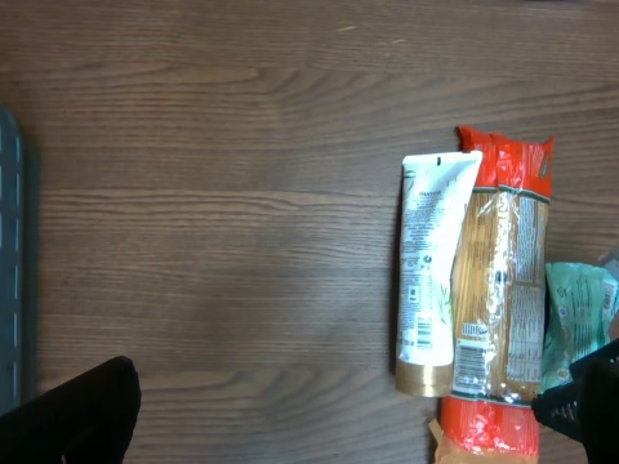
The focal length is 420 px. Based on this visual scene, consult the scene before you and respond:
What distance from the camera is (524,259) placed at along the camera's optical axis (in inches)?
13.68

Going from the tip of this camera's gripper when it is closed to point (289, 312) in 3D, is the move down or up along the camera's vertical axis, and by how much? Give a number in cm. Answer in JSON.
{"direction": "down", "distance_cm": 3.9}

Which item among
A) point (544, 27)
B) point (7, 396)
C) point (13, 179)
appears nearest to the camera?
point (7, 396)

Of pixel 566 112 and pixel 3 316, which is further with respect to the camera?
pixel 566 112

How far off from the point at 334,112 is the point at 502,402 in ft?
0.985

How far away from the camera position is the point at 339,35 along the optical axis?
41.5 cm

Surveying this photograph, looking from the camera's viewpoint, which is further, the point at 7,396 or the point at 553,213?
the point at 553,213

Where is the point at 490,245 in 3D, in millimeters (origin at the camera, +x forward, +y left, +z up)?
(351, -158, -12)

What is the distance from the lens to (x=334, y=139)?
15.82 inches

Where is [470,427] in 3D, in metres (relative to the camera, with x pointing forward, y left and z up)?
(0.336, -0.134, -0.164)

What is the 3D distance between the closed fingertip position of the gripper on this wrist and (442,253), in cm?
26.6

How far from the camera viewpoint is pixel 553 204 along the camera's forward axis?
39.0 cm

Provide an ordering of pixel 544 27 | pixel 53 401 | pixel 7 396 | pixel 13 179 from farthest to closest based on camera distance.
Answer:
pixel 544 27
pixel 13 179
pixel 7 396
pixel 53 401

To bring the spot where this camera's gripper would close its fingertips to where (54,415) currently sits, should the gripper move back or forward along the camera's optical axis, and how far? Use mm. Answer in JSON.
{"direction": "back", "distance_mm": 19}

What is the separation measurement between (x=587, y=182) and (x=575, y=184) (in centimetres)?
1.3

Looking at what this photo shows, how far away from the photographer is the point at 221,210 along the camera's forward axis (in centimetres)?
39.5

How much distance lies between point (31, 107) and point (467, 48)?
0.421 m

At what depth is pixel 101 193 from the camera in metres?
0.399

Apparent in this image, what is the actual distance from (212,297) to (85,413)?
309mm

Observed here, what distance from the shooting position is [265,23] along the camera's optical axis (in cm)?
41.8

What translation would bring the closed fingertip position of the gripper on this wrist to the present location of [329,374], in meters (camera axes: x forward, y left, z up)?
(0.281, -0.010, -0.094)

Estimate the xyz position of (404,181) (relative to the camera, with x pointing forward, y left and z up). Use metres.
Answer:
(0.383, -0.089, 0.047)

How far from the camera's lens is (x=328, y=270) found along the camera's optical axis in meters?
0.387

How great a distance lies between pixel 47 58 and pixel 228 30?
0.169 metres

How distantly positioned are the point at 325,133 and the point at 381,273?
5.66 inches

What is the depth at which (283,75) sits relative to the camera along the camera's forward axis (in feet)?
1.346

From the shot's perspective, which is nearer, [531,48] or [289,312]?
[289,312]
